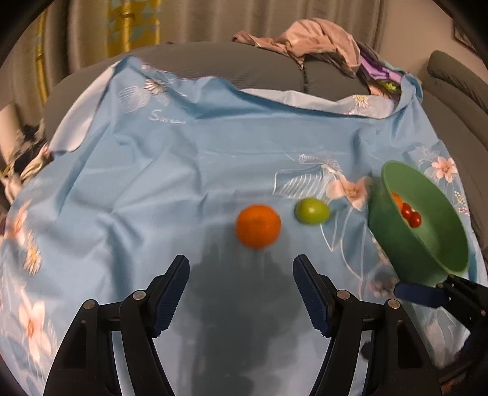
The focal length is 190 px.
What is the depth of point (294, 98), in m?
0.421
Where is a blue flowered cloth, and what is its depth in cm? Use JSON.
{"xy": [182, 170], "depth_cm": 22.6}
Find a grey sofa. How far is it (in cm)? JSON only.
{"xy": [259, 70], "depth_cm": 38.5}
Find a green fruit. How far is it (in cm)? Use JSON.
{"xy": [311, 211], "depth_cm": 20.7}
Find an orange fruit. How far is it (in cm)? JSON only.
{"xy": [258, 226], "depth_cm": 17.7}
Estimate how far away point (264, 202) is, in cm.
22.2
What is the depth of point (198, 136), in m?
0.337
